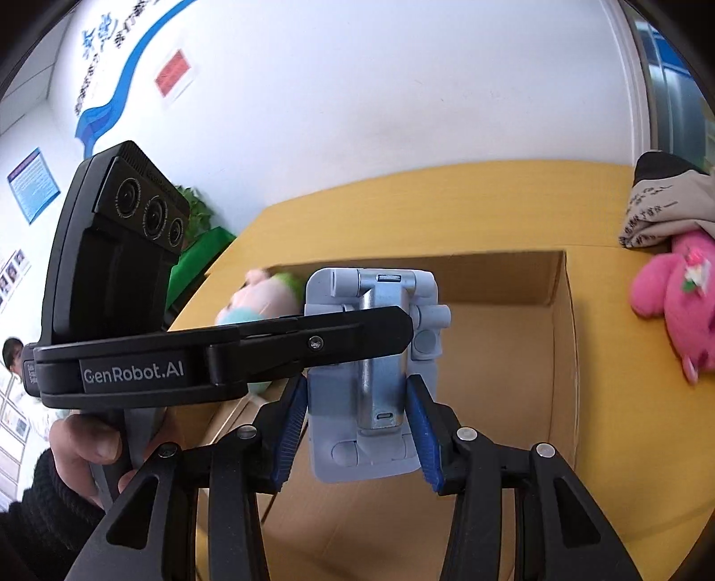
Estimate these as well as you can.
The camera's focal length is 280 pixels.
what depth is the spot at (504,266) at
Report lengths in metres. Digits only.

0.271

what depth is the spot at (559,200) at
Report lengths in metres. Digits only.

0.397

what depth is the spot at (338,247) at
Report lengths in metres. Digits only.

0.549

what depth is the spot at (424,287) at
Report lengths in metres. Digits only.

0.128

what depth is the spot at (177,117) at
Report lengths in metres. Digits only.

0.764

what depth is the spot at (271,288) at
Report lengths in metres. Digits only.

0.378

